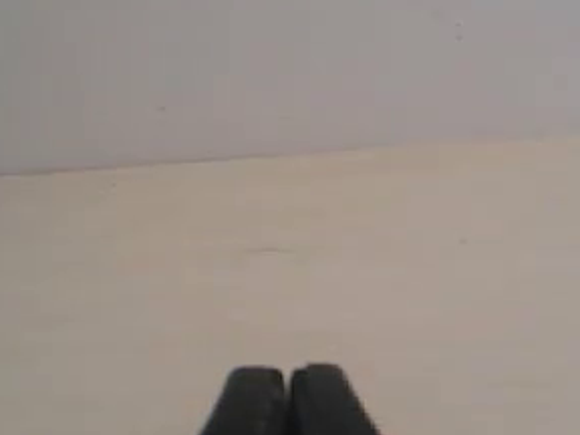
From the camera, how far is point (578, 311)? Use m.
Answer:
0.513m
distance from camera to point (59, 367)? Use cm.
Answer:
50.2cm
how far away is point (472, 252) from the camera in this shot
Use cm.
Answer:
57.2cm
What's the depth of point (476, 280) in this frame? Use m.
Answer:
0.545m
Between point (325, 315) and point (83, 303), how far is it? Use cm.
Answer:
13.6cm
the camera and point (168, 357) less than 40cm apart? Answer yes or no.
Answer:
no
